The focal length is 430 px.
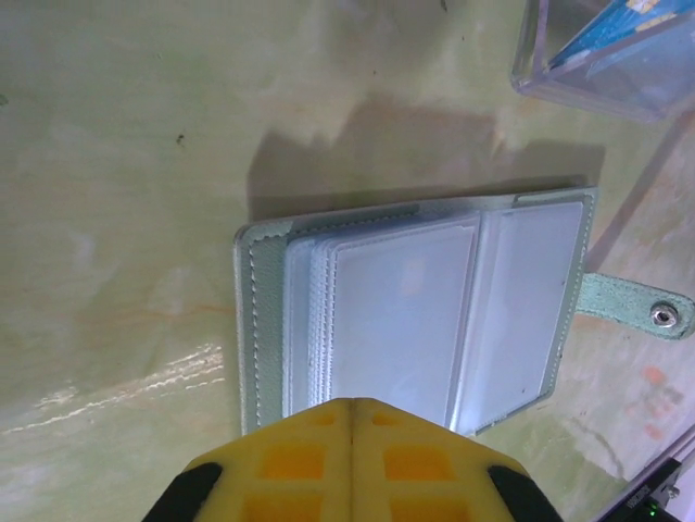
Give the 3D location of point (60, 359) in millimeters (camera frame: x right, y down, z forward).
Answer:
(-59, 20, 87)

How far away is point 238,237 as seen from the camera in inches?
3.74

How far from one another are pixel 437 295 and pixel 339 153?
5.3 cm

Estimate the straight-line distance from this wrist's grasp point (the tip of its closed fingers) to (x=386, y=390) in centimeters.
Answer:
3.9

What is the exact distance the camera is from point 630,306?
0.640 feet

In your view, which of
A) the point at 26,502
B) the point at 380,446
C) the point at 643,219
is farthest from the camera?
the point at 643,219

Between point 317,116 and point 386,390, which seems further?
point 386,390

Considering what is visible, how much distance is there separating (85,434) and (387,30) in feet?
0.390

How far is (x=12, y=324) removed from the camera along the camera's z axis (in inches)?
3.16

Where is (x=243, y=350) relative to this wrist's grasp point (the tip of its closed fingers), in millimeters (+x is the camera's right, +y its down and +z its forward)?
(-27, -8, 9)

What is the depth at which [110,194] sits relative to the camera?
0.083 meters

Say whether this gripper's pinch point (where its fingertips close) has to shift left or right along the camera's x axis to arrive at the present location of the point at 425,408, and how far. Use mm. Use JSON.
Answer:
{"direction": "right", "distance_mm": 26}

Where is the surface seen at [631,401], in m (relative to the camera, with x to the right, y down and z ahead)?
(0.215, 0.106, 0.319)

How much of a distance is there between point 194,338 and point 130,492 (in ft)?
0.139

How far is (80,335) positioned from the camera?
0.288 feet

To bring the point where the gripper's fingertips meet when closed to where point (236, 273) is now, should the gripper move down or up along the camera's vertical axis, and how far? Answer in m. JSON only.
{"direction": "up", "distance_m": 0.027}

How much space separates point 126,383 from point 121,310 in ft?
0.060

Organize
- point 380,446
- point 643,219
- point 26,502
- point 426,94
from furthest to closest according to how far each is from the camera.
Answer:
point 643,219 > point 426,94 > point 26,502 > point 380,446

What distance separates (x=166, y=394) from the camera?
10.2 centimetres

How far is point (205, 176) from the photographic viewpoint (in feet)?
0.303

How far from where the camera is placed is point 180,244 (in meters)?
0.094

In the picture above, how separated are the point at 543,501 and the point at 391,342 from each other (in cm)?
7.2

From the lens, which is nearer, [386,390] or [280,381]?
[280,381]

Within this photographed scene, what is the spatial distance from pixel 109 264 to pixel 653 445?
0.494 metres

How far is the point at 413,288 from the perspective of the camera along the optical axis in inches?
4.88

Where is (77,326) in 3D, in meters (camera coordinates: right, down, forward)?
(-0.055, 0.014, 0.087)

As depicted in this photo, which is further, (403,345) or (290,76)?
(403,345)
